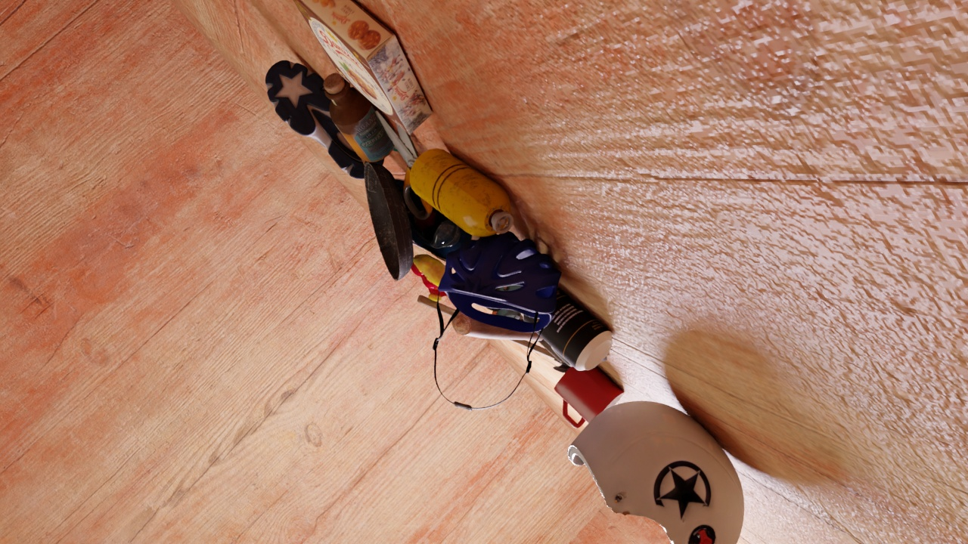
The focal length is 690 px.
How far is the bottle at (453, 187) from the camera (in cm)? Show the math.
Opposite edges: (408, 171), (496, 233)
Real span parallel to the image plane ≈ 13.3 cm
Span in pixels = √((496 − 408)² + (233 − 171)²) = 108 px
Distance from the camera = focal length × real span ÷ span in pixels = 690 × 13.3 ÷ 108 = 85.0 cm
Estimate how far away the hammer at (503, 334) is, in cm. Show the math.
Opposite edges: (451, 324), (552, 354)
Real span parallel to the image plane ≈ 18.2 cm
Span in pixels = √((552 − 451)² + (354 − 324)²) = 105 px
Distance from the camera = focal length × real span ÷ span in pixels = 690 × 18.2 ÷ 105 = 119.6 cm
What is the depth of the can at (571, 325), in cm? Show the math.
Opposite edges: (553, 313), (608, 355)
Real span parallel to the image plane ≈ 9.9 cm
Span in pixels = √((608 − 553)² + (355 − 313)²) = 69 px
Distance from the camera = focal length × real span ÷ span in pixels = 690 × 9.9 ÷ 69 = 99.0 cm
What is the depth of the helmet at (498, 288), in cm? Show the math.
Opposite edges: (504, 232), (481, 410)
Real span parallel to the image plane ≈ 23.1 cm
Span in pixels = √((504 − 481)² + (410 − 232)²) = 179 px
Distance from the camera = focal length × real span ÷ span in pixels = 690 × 23.1 ÷ 179 = 89.0 cm
